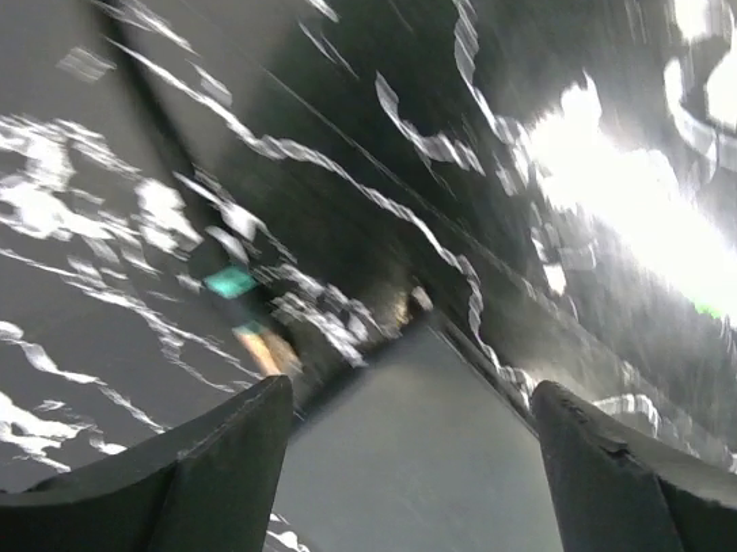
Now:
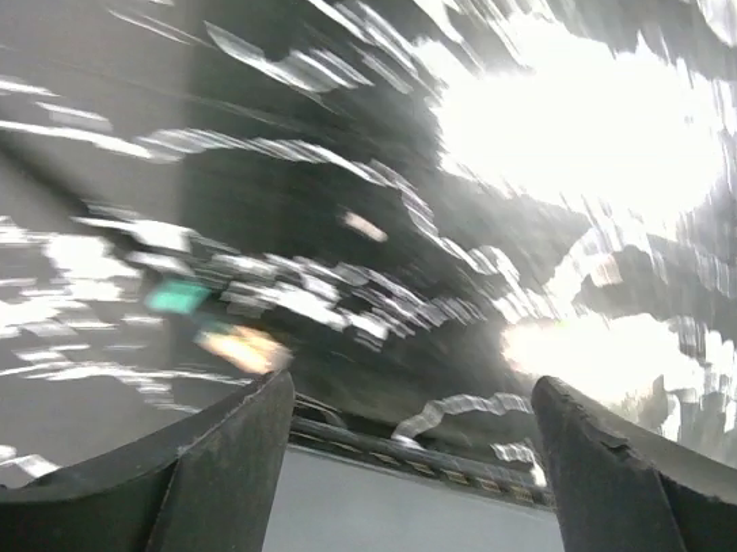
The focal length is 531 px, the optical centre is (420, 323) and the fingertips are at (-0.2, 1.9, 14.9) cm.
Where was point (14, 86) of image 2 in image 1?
[160, 27]
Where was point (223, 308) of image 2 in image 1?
[268, 311]
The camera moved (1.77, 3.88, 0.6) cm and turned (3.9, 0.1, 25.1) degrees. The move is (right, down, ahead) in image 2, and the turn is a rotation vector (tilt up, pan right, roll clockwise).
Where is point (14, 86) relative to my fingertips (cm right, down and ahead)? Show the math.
Same point in image 1: (160, 27)
Lens distortion: small
With the camera's turn undone = (160, 27) rotated by (-3.9, -0.1, -25.1) degrees = (75, 204)
Parallax in y = 204 - 86 = 118 px
Pixels from centre = 204 - 323 = -119 px
Depth = (focal length * move down - pixels from centre * move ahead) / parallax = (531 * 3.88 - (-119) * 0.6) / 118 = (2060.28 - (-71.4)) / 118 = 2131.68 / 118 = 18.1 cm
Right of the camera ≈ -14.0 cm
Down from the camera ≈ -8.2 cm
Offset = (right, down, depth) - fingertips = (-14.0, -8.2, 18.1) - (-0.2, 1.9, 14.9) = (-13.8, -10.1, 3.2) cm
Is that point where the fingertips would close? no
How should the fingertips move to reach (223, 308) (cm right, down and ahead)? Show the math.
Same point in image 1: (268, 311)
Lens distortion: small
With the camera's turn undone = (268, 311) rotated by (-3.9, -0.1, -25.1) degrees = (283, 412)
Parallax in y = 412 - 308 = 104 px
Pixels from centre = 412 - 323 = 89 px
Depth = (focal length * move down - pixels from centre * move ahead) / parallax = (531 * 3.88 - 89 * 0.6) / 104 = (2060.28 - 53.4) / 104 = 2006.88 / 104 = 19.3 cm
Right of the camera = (x - centre x) * depth / focal length = (223 - 420) * 19.3 / 531 = -7.2 cm
Down from the camera = (y - centre y) * depth / focal length = (308 - 323) * 19.3 / 531 = -0.5 cm
Offset = (right, down, depth) - fingertips = (-7.2, -0.5, 19.3) - (-0.2, 1.9, 14.9) = (-7.0, -2.4, 4.4) cm
Is that point where the fingertips would close? no
